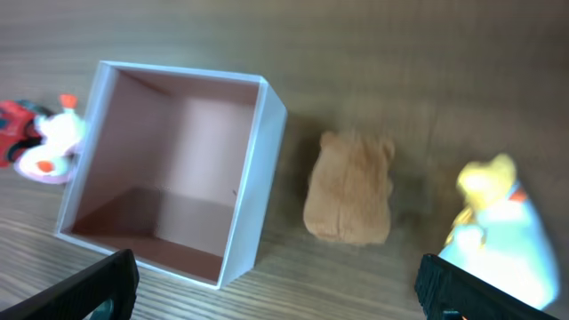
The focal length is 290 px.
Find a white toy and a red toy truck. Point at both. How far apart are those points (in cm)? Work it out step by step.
White toy: pixel (44, 164), depth ≈ 36.9 cm
Red toy truck: pixel (20, 137), depth ≈ 40.8 cm
Difference in the image plane ≈ 7.7 cm
Depth difference = 40.8 − 36.9 = 3.9 cm
Distance = √(difference in the image plane² + depth difference²) = √(7.7² + 3.9²) = 8.6 cm
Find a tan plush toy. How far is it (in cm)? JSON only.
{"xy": [347, 209], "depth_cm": 24.8}
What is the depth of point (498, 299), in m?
0.064
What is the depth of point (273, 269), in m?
0.319
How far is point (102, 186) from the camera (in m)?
0.326
